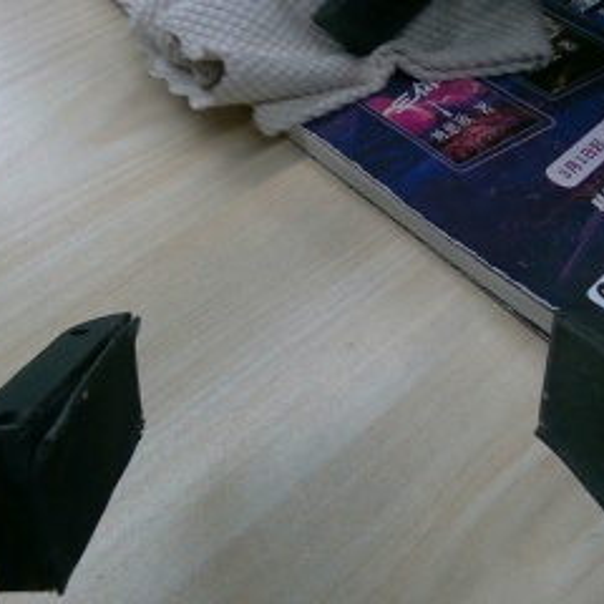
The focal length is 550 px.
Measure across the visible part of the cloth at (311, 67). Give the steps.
Actual size: about 13.3 cm
Edges: (149, 67), (537, 67)
Size in pixels = 537 - 149 = 388 px
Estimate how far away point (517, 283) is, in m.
0.14
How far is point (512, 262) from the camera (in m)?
0.15
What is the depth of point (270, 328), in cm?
15.0
